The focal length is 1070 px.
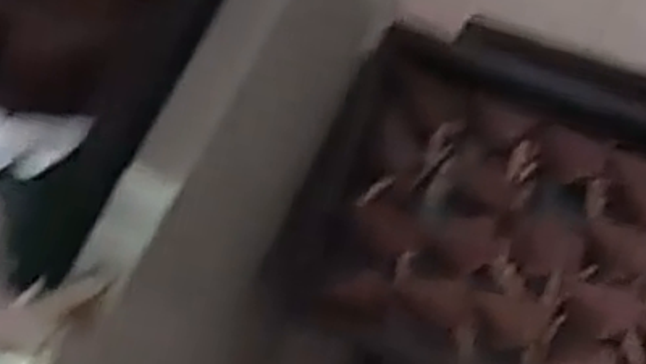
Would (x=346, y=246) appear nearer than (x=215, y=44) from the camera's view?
No

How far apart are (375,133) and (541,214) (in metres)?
0.177

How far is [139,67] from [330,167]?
0.379 m

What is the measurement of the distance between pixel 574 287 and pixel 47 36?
22.60 inches

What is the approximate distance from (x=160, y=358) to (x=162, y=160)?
0.725 ft

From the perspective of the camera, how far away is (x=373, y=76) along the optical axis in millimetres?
1035

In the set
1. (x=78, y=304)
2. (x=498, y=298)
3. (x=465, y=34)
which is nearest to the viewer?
(x=78, y=304)

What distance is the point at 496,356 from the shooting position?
3.351 ft

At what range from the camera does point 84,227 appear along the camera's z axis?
67.7cm

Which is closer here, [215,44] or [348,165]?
[215,44]

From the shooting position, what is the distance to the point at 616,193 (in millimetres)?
1017

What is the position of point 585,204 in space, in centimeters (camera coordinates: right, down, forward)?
(25.2, 2.2, 102.1)

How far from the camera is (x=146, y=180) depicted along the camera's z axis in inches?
27.31

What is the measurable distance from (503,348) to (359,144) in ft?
0.772

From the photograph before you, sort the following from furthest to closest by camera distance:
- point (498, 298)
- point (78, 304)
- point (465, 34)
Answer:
1. point (465, 34)
2. point (498, 298)
3. point (78, 304)

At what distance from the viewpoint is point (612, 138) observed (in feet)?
3.374

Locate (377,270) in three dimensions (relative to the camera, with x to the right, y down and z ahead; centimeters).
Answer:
(5.1, 8.3, 100.2)

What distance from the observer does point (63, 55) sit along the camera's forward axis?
2.066ft

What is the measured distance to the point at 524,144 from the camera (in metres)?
1.033

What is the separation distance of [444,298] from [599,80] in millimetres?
299

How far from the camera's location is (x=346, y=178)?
1.010m

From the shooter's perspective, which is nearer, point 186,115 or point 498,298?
point 186,115

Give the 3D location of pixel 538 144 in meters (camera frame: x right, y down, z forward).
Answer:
(0.209, -0.036, 1.032)
